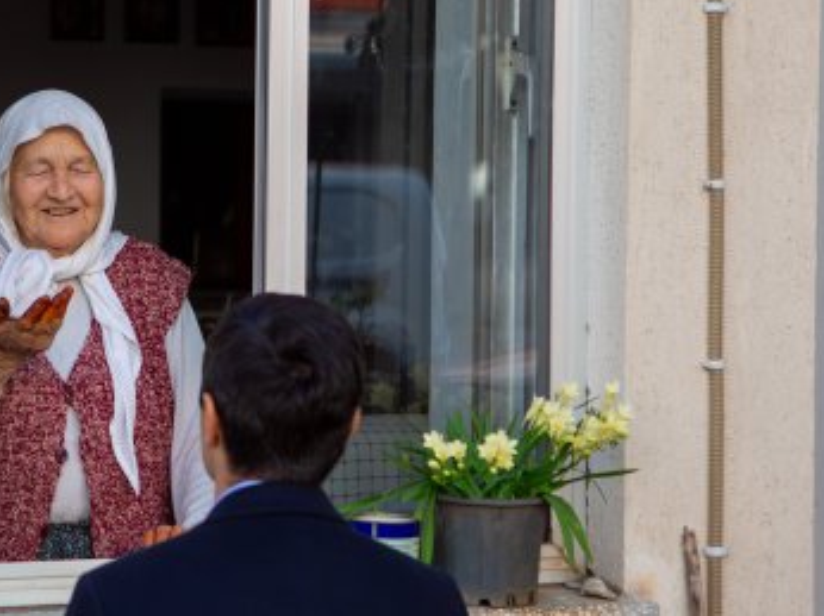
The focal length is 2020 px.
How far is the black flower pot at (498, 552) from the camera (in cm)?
339.6
